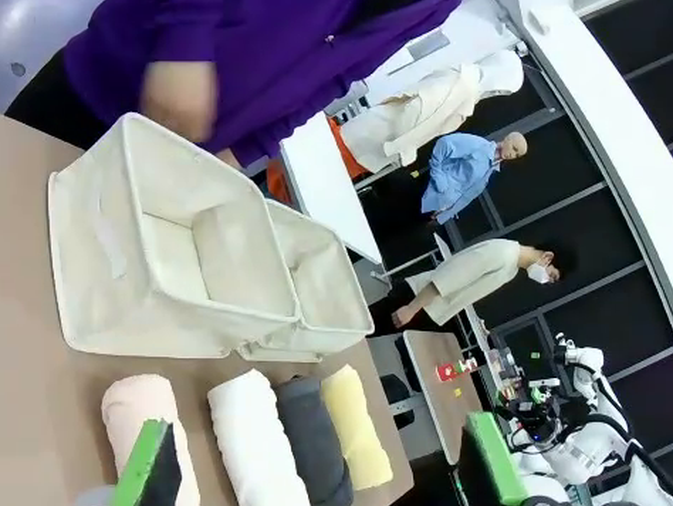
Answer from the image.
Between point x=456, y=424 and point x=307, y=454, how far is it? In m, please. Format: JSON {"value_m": 1.626}
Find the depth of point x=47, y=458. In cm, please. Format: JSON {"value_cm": 38.0}
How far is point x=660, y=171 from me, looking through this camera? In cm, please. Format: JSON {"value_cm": 370.3}
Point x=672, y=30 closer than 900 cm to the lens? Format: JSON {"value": true}
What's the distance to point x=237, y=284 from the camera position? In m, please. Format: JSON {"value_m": 0.707}
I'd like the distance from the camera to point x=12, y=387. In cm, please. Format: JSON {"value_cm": 38.0}
